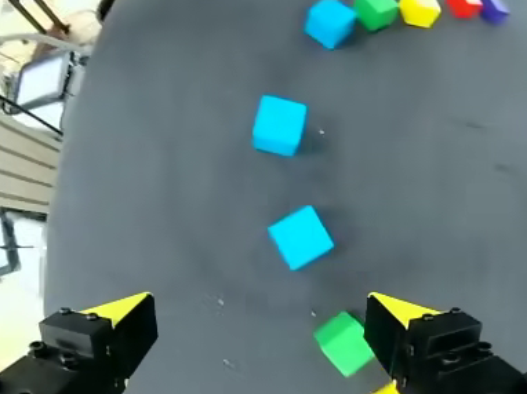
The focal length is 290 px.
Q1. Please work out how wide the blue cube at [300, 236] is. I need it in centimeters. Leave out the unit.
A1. 3.1

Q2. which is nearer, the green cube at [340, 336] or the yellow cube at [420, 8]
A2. green cube

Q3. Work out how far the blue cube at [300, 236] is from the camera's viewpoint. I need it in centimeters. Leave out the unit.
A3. 17.9

